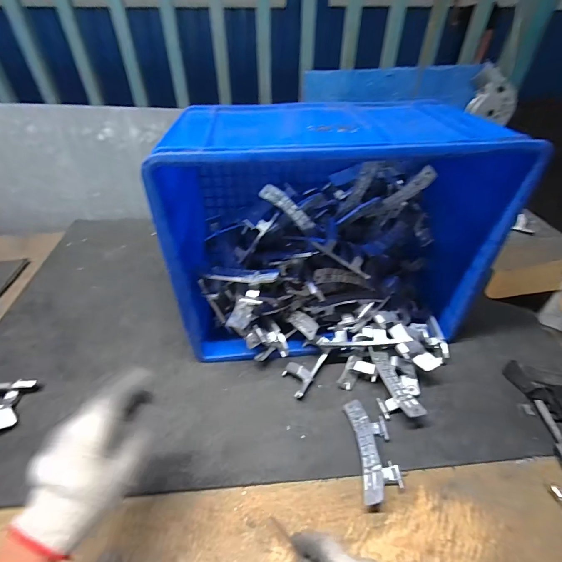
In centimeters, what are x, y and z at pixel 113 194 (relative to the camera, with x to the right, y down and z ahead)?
(-53.6, -27.6, 101.3)

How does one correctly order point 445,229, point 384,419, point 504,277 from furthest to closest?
point 504,277, point 445,229, point 384,419

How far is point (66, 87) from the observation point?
2.813 feet

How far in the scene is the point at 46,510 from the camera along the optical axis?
288 millimetres

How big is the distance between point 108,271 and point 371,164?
69.9cm

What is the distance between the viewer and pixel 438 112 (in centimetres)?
58.4

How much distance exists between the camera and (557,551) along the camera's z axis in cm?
41.3

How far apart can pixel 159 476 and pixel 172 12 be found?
1000 millimetres

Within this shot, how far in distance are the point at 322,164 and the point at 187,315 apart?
0.437 metres

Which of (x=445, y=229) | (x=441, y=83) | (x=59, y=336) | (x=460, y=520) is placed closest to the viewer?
(x=460, y=520)

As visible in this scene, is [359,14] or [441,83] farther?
[441,83]

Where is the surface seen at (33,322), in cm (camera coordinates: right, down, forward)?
(-56.2, 9.3, 72.1)

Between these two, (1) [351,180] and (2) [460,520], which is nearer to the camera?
(2) [460,520]

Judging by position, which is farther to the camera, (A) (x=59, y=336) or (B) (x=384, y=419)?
(A) (x=59, y=336)

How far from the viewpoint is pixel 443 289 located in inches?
25.42

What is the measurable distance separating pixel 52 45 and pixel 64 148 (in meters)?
0.243

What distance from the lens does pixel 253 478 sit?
0.474 meters

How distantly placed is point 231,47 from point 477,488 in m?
1.086

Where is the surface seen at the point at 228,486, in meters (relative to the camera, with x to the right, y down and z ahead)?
(-0.077, 0.304, 0.469)

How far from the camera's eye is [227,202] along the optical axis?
2.391ft

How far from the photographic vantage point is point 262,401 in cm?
57.6

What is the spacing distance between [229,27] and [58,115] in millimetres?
505

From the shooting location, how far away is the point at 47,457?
1.029 feet
